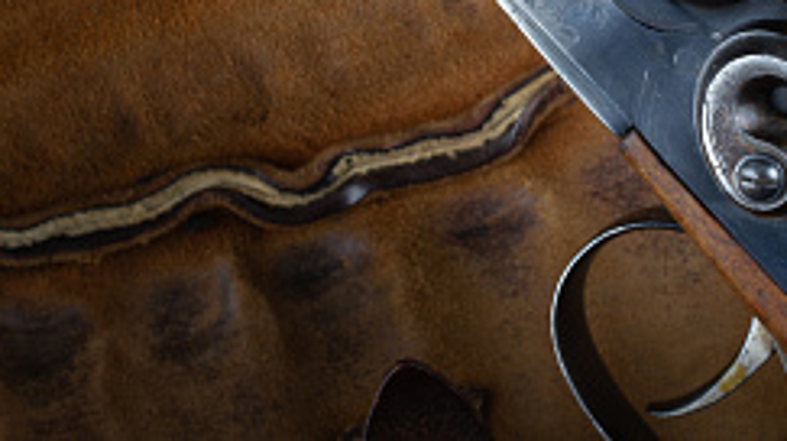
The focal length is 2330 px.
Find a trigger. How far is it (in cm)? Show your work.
Pixel: (723, 381)
Opposite edges: (655, 416), (772, 338)
Size in the image = √((772 - 655)² + (416 - 338)²) = 141 px
Actual size ≈ 2.2 cm
Distance from the camera = focal length · actual size / size in the image = 2330 · 2.2 / 141 = 36.4 cm
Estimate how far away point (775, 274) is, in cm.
31.9
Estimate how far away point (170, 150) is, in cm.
41.2
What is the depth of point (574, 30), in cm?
32.3
